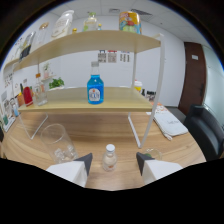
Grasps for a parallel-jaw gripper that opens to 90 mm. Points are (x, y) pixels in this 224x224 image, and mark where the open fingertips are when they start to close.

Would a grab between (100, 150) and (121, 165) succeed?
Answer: No

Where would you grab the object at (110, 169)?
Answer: [[98, 154], [120, 157]]

